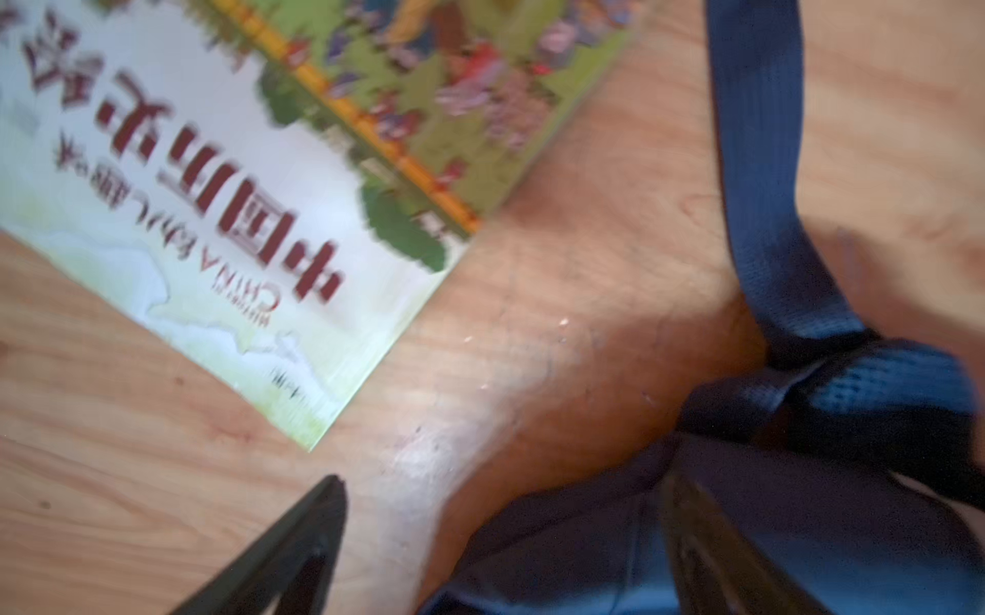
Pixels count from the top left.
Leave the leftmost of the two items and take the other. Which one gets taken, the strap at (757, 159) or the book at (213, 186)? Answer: the strap
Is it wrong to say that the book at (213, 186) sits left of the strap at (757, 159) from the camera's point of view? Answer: no
